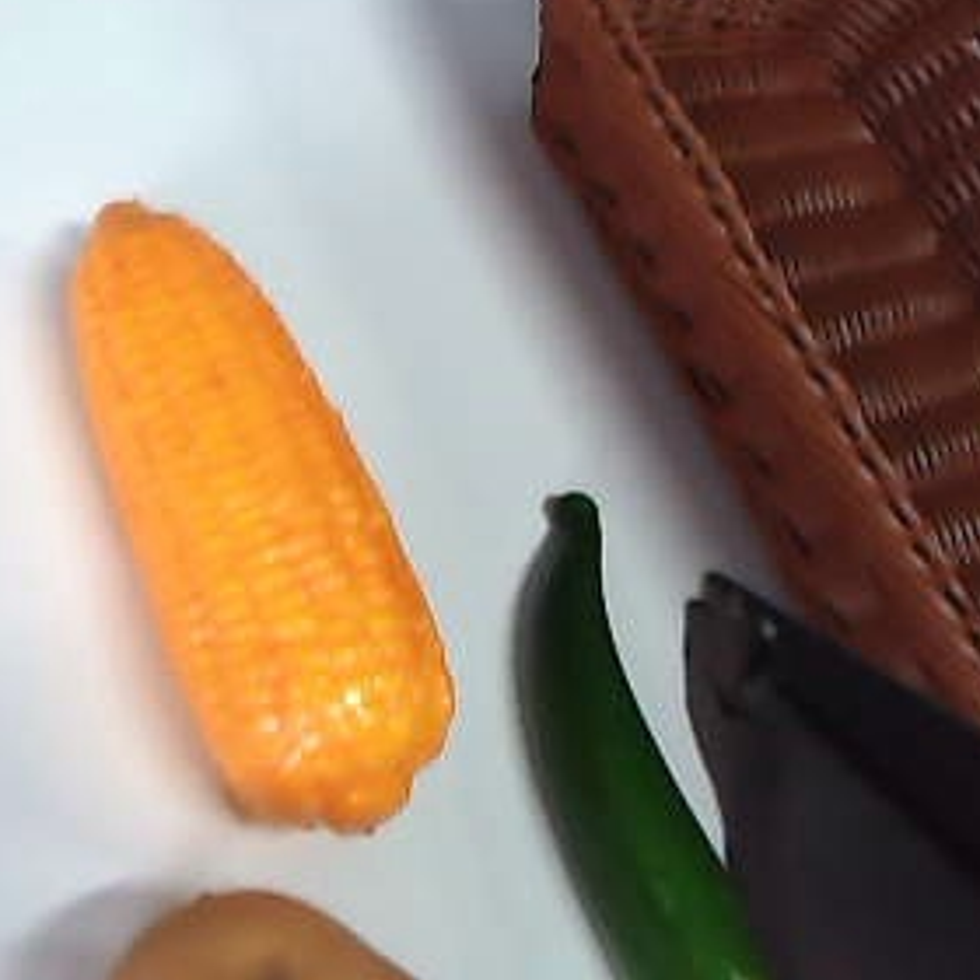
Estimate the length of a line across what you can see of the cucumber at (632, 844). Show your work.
Real size ≈ 2.9 cm
Edges: (569, 868), (697, 821)
Size in pixels = √((697 - 569)² + (868 - 821)²) = 136 px
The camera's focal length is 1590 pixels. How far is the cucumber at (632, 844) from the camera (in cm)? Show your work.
Distance from the camera = focal length × real size / size in pixels = 1590 × 2.9 / 136 = 33.9 cm
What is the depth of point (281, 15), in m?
0.438
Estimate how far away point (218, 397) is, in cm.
29.1
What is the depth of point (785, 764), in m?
0.109
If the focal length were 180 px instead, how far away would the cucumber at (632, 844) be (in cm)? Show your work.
Distance from the camera = focal length × real size / size in pixels = 180 × 2.9 / 136 = 3.8 cm
